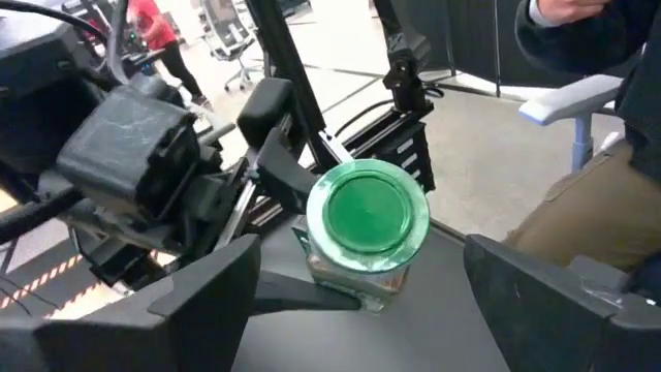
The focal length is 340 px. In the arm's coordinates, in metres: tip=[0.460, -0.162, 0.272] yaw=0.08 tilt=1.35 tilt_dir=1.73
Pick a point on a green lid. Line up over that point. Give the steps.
Green lid: pixel (367, 212)
Spot straight below the gripper: (366, 253)
Offset right in the picture ≈ 0.003 m
Offset up in the picture ≈ 0.013 m
Picture right, in the arm's axes = (cos(yaw), sin(yaw)) = (cos(0.08), sin(0.08)) = (0.997, 0.080)
Picture up, in the arm's axes = (-sin(yaw), cos(yaw)) = (-0.080, 0.997)
Move = offset right · picture right + offset up · picture up = 0.003 · (0.997, 0.080) + 0.013 · (-0.080, 0.997) = (0.002, 0.013) m
Target = tip + move = (0.460, -0.162) + (0.002, 0.013) = (0.462, -0.149) m
Distance to move = √(0.002² + 0.013²) = 0.013 m
Lined up already (within 0.02 m)? 0.013 < 0.02, so yes
